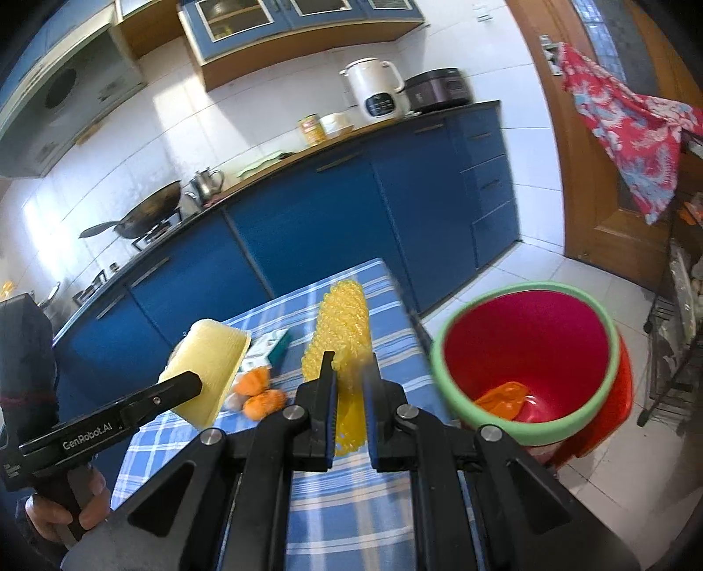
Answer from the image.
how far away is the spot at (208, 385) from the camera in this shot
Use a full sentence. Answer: From where the picture was taken, the spot at (208, 385) is about 0.167 metres away.
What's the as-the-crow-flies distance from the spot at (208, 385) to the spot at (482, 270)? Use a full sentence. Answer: The straight-line distance between the spot at (208, 385) and the spot at (482, 270) is 1.315 metres.
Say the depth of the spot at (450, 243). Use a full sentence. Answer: The depth at the spot at (450, 243) is 1.058 metres.
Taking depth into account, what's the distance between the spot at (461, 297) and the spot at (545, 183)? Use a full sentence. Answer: Taking depth into account, the spot at (461, 297) and the spot at (545, 183) are 0.708 metres apart.
